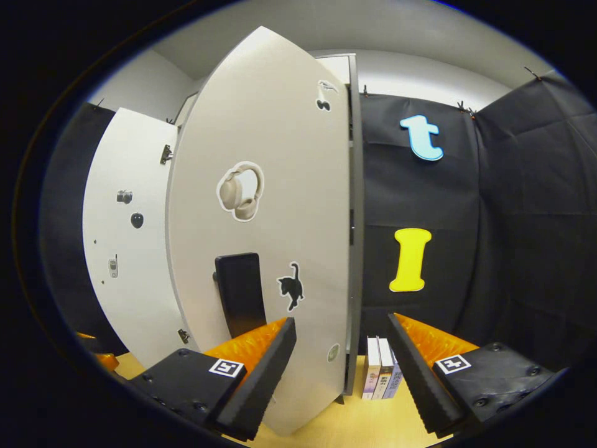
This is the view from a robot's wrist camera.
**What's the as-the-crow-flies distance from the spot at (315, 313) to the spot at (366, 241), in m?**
The distance is about 0.546 m.

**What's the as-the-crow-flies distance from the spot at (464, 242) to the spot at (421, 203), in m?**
The distance is about 0.292 m.

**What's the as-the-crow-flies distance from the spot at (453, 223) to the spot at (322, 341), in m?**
The distance is about 0.765 m.

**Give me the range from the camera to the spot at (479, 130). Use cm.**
59.6 cm.

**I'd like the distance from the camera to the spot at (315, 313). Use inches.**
Estimated at 9.5 in.

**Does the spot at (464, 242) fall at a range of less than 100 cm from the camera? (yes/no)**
Yes

